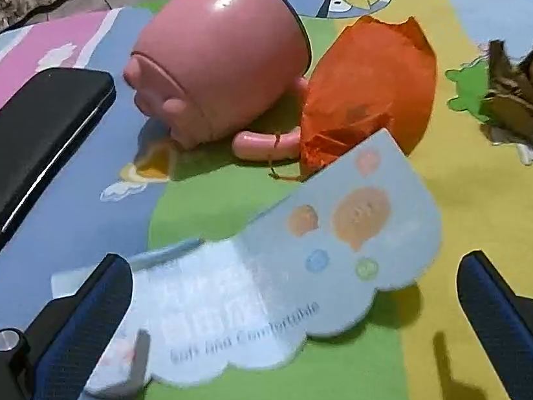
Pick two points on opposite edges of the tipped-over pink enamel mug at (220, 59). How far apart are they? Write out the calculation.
Real size ≈ 8.4 cm
Edge pixels: (133, 47), (306, 71)
Apparent size = √((306 - 133)² + (71 - 47)²) = 175 px
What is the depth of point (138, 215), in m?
0.168
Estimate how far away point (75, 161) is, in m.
0.200
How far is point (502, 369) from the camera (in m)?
0.072
